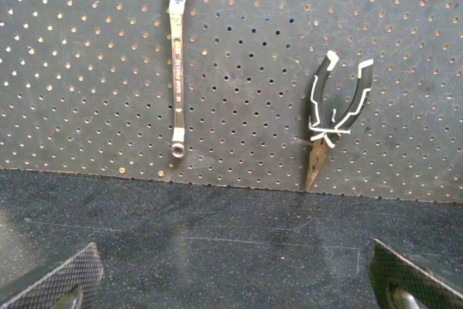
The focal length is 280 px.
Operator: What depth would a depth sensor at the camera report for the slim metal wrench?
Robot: About 33.4 centimeters
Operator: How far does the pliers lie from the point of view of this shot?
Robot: About 33.0 centimeters
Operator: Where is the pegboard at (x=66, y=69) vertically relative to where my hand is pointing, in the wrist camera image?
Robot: 2.0 centimeters up
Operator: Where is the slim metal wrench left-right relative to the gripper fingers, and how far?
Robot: 7.4 centimeters to the left
